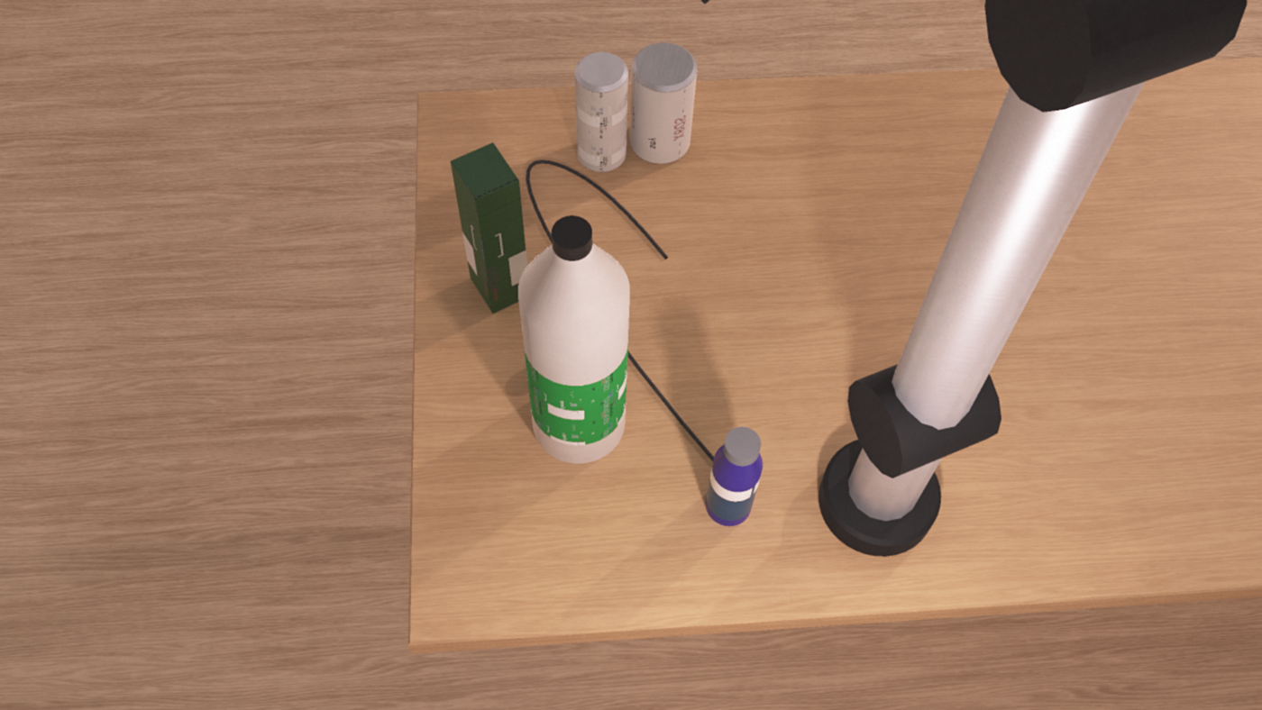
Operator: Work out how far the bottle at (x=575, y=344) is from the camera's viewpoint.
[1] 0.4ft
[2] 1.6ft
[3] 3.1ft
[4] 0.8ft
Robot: 3
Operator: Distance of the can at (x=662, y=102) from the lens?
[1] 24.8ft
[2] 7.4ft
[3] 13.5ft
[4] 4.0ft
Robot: 4
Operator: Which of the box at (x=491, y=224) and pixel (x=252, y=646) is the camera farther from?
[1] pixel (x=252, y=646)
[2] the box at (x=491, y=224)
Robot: 1
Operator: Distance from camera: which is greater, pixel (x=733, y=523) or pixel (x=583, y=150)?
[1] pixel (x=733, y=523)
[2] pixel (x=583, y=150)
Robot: 2
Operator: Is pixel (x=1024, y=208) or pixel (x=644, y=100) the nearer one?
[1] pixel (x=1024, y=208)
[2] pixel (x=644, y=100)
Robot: 1
